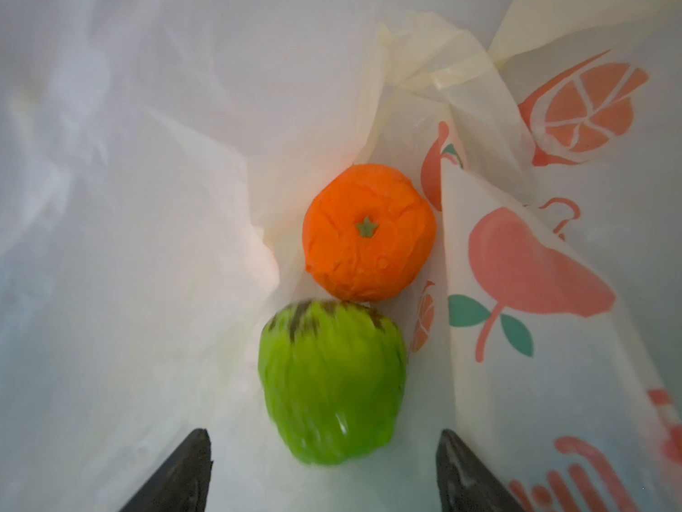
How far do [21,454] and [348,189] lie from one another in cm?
34.4

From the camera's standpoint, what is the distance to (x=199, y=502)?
8.0 cm

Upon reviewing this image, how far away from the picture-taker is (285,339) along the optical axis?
137mm

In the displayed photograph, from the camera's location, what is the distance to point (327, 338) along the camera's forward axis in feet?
0.431

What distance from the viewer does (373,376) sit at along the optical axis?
12.8 cm

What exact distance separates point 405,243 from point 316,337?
5.7 centimetres

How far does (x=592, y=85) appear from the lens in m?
0.159

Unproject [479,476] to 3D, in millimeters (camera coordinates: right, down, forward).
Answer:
(32, 49, 72)

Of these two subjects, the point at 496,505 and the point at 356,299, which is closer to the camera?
the point at 496,505

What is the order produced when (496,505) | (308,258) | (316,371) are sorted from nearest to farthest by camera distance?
(496,505)
(316,371)
(308,258)

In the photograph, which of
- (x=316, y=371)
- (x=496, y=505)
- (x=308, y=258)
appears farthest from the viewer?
(x=308, y=258)

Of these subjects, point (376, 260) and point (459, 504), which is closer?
point (459, 504)

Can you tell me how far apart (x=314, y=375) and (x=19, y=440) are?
306 millimetres

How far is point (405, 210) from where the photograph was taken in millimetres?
147

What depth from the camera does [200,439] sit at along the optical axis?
0.083 metres

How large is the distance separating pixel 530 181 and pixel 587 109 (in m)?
0.040

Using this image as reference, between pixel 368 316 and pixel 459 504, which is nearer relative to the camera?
pixel 459 504

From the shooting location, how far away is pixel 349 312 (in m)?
0.141

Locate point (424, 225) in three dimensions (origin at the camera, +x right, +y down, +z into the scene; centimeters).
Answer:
(3.9, -1.3, 14.7)

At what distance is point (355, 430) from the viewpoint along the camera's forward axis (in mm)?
126

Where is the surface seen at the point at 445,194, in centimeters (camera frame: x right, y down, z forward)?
(4.6, -2.5, 13.8)

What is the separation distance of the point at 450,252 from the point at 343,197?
0.192ft

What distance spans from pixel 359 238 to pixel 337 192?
0.087 feet
